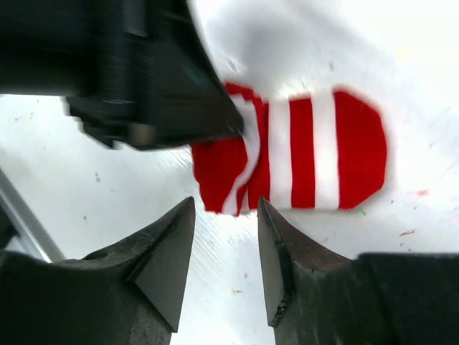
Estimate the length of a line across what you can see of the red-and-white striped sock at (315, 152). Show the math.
Actual size ~ 13.9 cm
Endpoints: (191, 147), (386, 155)
Size in pixels = sqrt((386 - 191)**2 + (155 - 147)**2) = 195 px
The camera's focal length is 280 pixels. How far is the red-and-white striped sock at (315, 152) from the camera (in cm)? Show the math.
Distance = focal length * actual size / size in pixels = 280 * 13.9 / 195 = 20.0 cm
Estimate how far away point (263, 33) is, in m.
0.213
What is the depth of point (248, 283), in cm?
20.9
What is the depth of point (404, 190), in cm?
17.8
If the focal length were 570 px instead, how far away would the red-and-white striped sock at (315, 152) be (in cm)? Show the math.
Distance = focal length * actual size / size in pixels = 570 * 13.9 / 195 = 40.6 cm
